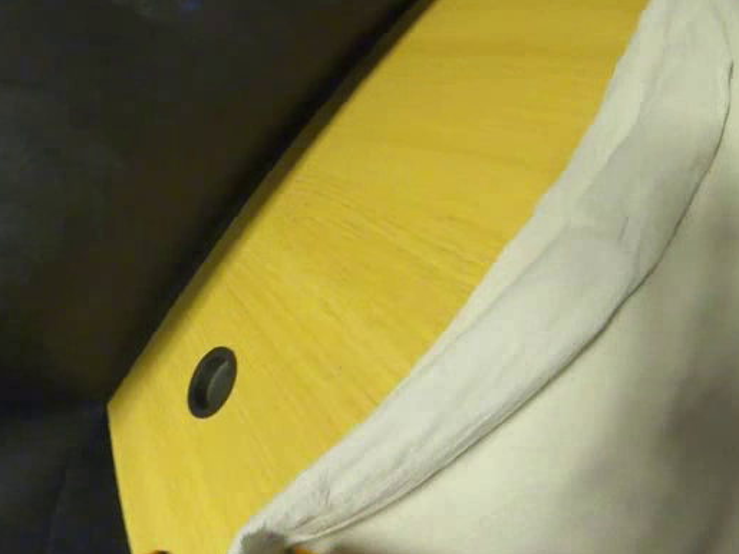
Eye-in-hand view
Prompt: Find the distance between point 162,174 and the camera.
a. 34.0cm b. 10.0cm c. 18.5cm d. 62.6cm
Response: a. 34.0cm

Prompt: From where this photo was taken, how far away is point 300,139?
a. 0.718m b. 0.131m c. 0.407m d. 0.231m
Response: c. 0.407m

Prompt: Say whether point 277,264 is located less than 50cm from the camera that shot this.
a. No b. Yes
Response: b. Yes

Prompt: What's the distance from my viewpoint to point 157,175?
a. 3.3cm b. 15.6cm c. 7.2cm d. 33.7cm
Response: d. 33.7cm

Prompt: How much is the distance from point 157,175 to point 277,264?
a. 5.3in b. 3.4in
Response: a. 5.3in

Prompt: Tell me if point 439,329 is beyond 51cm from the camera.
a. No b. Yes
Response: a. No

